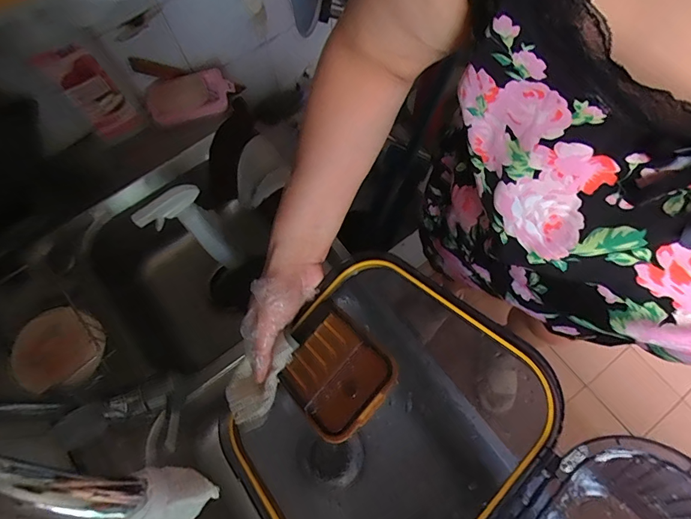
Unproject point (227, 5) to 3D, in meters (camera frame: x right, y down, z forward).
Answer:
(-0.206, -0.442, 0.703)

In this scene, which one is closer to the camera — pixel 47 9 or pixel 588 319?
pixel 588 319

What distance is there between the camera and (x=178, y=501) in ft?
0.81

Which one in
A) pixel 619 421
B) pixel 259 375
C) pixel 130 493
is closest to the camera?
pixel 130 493

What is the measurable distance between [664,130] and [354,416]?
0.29 meters

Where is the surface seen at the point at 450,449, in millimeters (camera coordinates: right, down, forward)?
(185, 335, 711)

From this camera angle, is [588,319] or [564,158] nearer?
[564,158]

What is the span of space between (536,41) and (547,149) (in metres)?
0.06

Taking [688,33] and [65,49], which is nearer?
[688,33]

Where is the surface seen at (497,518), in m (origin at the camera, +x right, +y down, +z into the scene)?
(0.100, 0.170, 0.265)

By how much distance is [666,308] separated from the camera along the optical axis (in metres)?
0.26

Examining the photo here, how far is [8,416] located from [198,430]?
33.5 centimetres

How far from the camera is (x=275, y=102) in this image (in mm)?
870

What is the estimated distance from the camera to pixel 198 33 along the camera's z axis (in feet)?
2.43

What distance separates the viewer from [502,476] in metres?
0.64

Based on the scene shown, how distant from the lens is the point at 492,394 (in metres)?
1.23

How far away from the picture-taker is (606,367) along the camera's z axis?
1304 mm

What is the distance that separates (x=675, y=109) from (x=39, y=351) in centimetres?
58.4

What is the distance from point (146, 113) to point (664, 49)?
679 mm

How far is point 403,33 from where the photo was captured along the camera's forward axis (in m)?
0.31

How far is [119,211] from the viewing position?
0.66 m

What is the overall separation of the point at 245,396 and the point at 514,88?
33.5 cm

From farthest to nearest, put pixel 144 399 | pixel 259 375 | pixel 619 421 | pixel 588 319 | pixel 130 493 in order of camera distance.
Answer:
pixel 619 421
pixel 144 399
pixel 259 375
pixel 588 319
pixel 130 493
